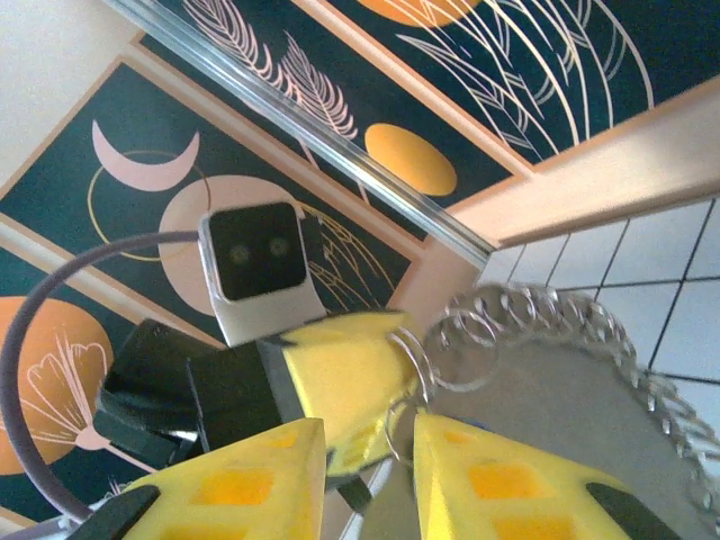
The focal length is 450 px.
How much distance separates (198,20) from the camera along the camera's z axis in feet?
2.34

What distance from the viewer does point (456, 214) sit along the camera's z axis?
0.83 meters

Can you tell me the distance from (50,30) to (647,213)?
918 millimetres

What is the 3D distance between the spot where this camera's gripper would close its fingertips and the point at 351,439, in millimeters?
40

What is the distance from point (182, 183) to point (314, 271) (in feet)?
0.88

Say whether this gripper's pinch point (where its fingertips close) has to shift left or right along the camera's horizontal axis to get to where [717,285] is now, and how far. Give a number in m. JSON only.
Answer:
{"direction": "right", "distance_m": 0.316}

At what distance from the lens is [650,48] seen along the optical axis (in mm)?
381

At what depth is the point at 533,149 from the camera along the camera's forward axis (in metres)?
0.57

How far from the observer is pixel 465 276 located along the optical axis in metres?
0.88

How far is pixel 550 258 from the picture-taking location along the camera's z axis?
64.6 centimetres

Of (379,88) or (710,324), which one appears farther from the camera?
(379,88)

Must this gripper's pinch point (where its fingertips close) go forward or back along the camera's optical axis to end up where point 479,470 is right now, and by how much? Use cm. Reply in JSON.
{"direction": "back", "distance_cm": 2.5}

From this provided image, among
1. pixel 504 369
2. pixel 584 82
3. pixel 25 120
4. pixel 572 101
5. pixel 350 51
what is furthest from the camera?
pixel 25 120

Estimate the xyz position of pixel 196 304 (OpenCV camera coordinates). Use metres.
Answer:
(-0.271, 0.049, 0.737)

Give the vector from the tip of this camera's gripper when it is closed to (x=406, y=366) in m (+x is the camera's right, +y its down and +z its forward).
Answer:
(0.011, -0.008, 0.035)

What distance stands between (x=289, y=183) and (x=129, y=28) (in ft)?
1.21

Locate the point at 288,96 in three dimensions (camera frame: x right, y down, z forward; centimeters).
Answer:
(-12.4, -31.1, 77.3)

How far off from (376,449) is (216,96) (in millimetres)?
772

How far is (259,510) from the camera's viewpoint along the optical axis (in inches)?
2.30

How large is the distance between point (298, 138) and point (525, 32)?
1.524 ft

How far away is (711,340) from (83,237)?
807mm

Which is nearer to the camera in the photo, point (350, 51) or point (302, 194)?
point (350, 51)

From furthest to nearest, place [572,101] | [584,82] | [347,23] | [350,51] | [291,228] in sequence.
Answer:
[350,51], [347,23], [572,101], [584,82], [291,228]

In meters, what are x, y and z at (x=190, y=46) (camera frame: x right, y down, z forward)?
(-0.287, -0.387, 0.748)

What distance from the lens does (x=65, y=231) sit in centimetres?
68.8

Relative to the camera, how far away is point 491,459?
0.230 feet

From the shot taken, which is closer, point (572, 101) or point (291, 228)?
point (291, 228)
